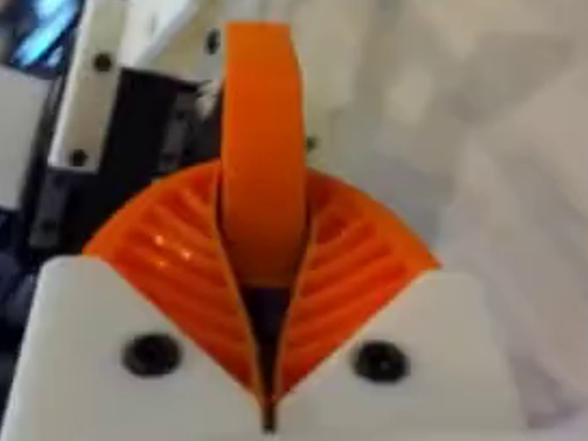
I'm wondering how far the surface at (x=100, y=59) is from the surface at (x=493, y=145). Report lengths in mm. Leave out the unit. 186
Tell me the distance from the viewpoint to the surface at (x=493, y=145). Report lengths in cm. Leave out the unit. 37.5
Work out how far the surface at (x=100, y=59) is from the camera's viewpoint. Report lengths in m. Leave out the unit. 0.306
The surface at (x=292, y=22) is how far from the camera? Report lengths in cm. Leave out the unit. 52.9
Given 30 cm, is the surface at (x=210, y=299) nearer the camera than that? yes
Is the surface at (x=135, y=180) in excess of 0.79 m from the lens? no
